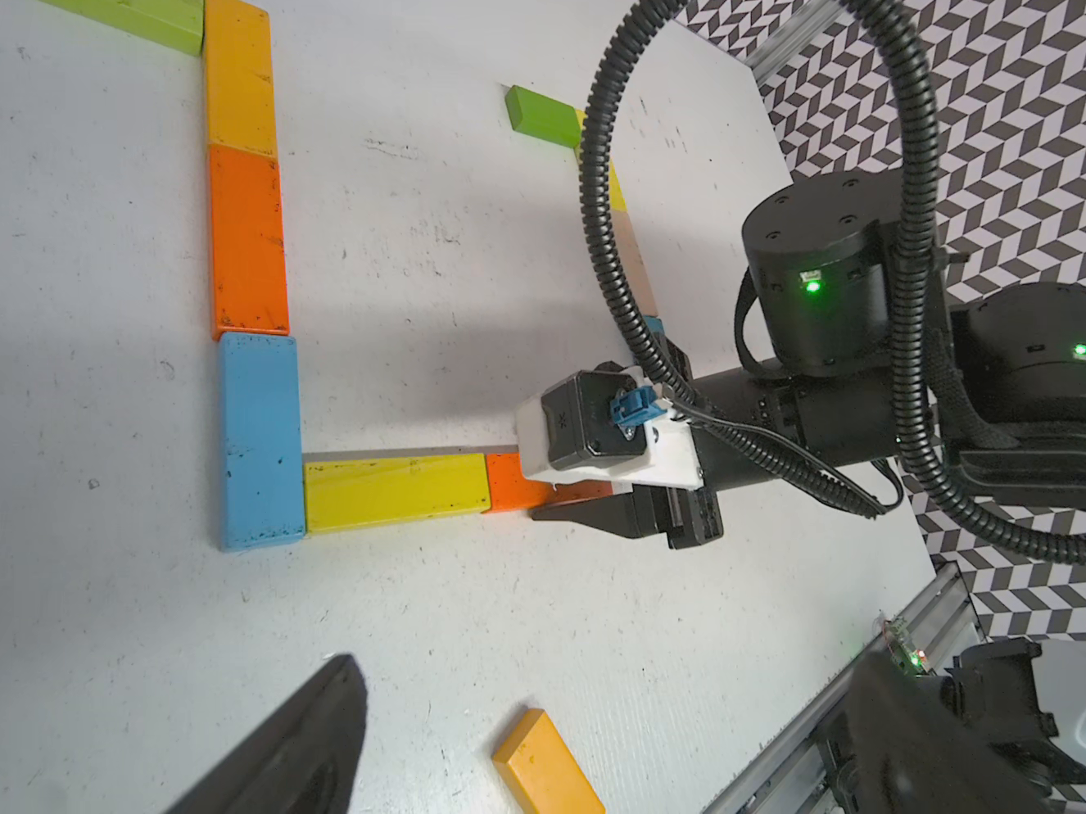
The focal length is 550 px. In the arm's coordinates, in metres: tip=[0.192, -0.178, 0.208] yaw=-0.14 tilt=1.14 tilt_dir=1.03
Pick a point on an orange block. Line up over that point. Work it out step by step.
Orange block: pixel (244, 177)
Spot straight below the gripper: (275, 677)
Error right in the image ≈ -0.069 m
Error up in the image ≈ 0.196 m
Image right, in the arm's axes = (cos(yaw), sin(yaw)) = (cos(-0.14), sin(-0.14)) = (0.990, -0.140)
Image up, in the arm's axes = (-sin(yaw), cos(yaw)) = (0.140, 0.990)
Move = error right × image right + error up × image up = -0.069 × (0.990, -0.140) + 0.196 × (0.140, 0.990) = (-0.041, 0.204) m
Goal = tip + move = (0.192, -0.178) + (-0.041, 0.204) = (0.151, 0.026) m
Length of the move = √((-0.041)² + 0.204²) = 0.208 m
Lined up to begin with (within 0.02 m)? 0.208 ≥ 0.02, so no
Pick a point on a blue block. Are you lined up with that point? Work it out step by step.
Blue block: pixel (260, 406)
Spot straight below the gripper: (275, 677)
Error right in the image ≈ -0.034 m
Error up in the image ≈ 0.095 m
Image right, in the arm's axes = (cos(yaw), sin(yaw)) = (cos(-0.14), sin(-0.14)) = (0.990, -0.140)
Image up, in the arm's axes = (-sin(yaw), cos(yaw)) = (0.140, 0.990)
Move = error right × image right + error up × image up = -0.034 × (0.990, -0.140) + 0.095 × (0.140, 0.990) = (-0.020, 0.099) m
Goal = tip + move = (0.192, -0.178) + (-0.020, 0.099) = (0.172, -0.079) m
Length of the move = √((-0.020)² + 0.099²) = 0.101 m
Lined up (within 0.02 m)? 0.101 ≥ 0.02, so no
